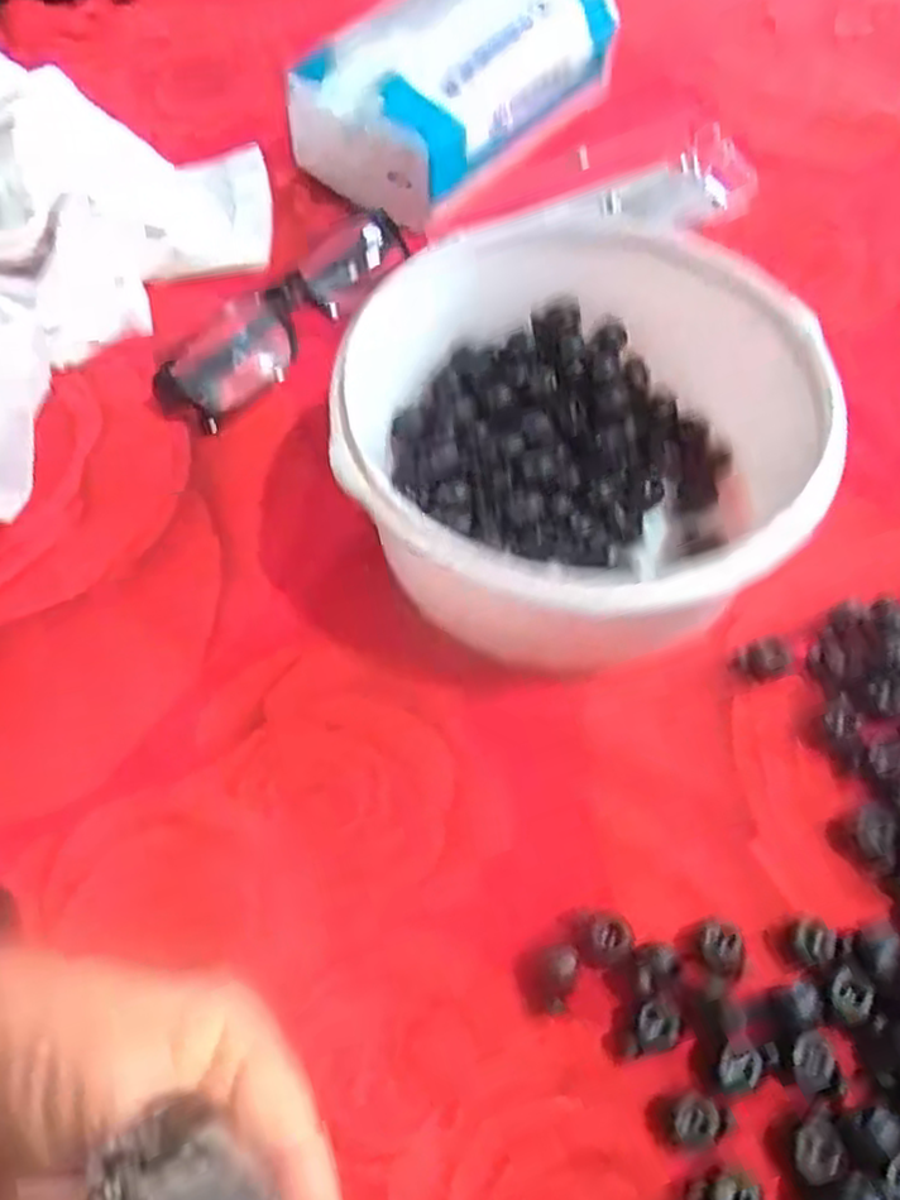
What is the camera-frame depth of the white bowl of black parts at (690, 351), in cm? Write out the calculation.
Edges: (329, 444), (846, 444)
Physical span parallel to the image plane ≈ 18.7 cm
Span in pixels = 846 − 329 = 517 px
Focal length ≈ 910 px
Distance = focal length × physical span / span in pixels = 910 × 18.7 / 517 = 32.9 cm
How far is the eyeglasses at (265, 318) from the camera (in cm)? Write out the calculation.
Edges: (170, 415), (388, 217)
Physical span parallel to the image plane ≈ 13.1 cm
Span in pixels = √((388 − 170)² + (415 − 217)²) = 294 px
Distance = focal length × physical span / span in pixels = 910 × 13.1 / 294 = 40.5 cm
